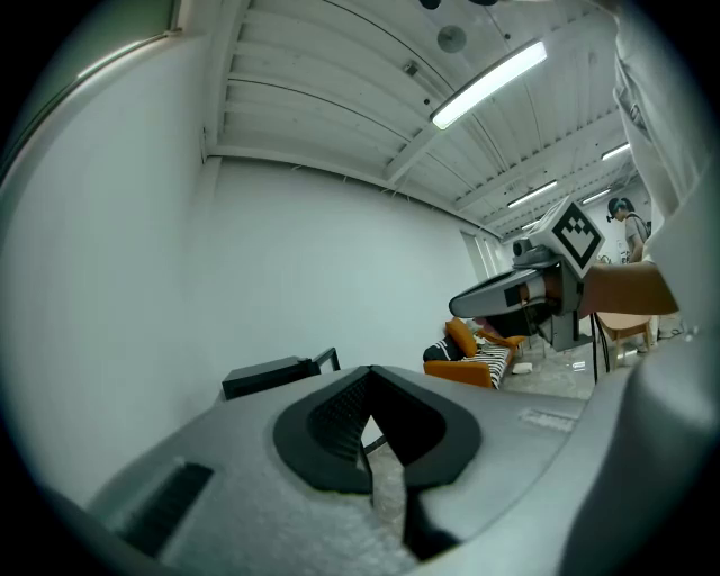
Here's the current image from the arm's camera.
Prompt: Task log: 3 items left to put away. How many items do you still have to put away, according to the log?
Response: 3 items

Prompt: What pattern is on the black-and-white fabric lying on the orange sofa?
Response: Stripes

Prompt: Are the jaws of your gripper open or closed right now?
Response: Closed or nearly closed

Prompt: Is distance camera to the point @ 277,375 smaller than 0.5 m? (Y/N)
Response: N

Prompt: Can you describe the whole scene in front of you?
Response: I'm in a bright room with plain white walls and a white beamed ceiling fitted with long strip lights. My gripper is in the foreground, and on the right an arm extends toward another grey gripper device with a black-and-white marker cube on it. Further back there is an orange sofa with cushions, and a person stands near a table.

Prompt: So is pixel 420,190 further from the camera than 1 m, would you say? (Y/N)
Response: Y

